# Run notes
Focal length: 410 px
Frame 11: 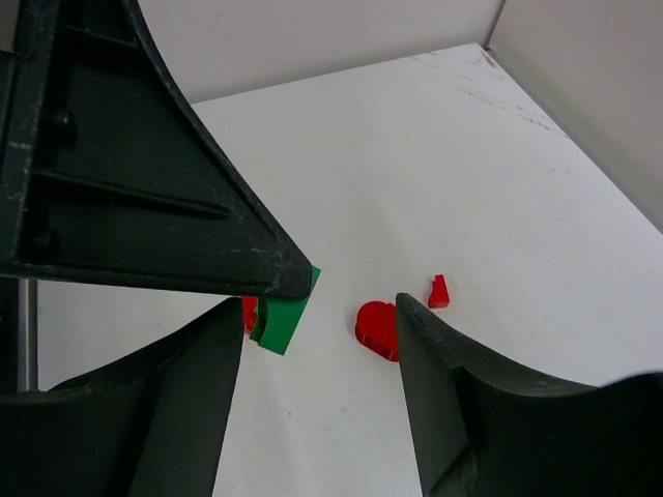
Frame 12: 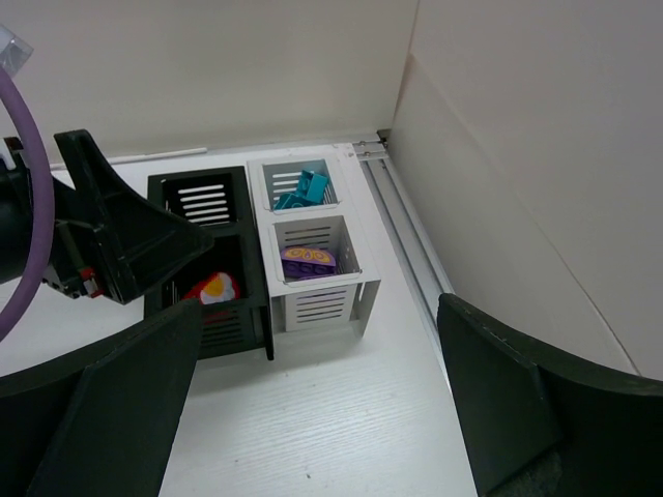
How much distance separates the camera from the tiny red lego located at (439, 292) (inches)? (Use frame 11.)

Approx. 16.7 inches.

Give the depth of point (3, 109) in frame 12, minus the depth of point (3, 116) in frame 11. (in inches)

18.9 inches.

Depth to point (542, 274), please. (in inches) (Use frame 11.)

Approx. 17.8 inches.

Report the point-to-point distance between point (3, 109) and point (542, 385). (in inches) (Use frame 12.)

Approx. 29.1 inches.

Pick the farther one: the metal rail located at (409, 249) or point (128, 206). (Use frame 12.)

The metal rail located at (409, 249).

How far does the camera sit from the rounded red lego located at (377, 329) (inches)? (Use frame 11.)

Approx. 15.1 inches.

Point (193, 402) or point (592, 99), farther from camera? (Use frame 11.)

Point (592, 99).

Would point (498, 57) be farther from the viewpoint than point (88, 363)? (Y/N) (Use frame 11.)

Y.

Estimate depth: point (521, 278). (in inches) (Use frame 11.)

Approx. 17.7 inches.

